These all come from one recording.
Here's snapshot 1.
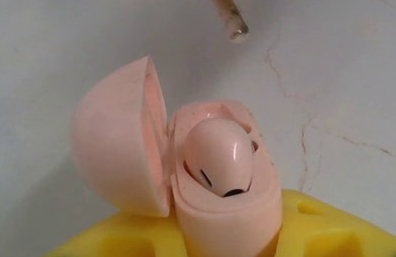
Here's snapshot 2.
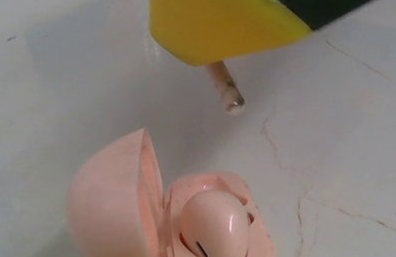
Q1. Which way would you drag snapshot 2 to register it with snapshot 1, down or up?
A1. up

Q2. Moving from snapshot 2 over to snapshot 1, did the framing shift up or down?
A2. down

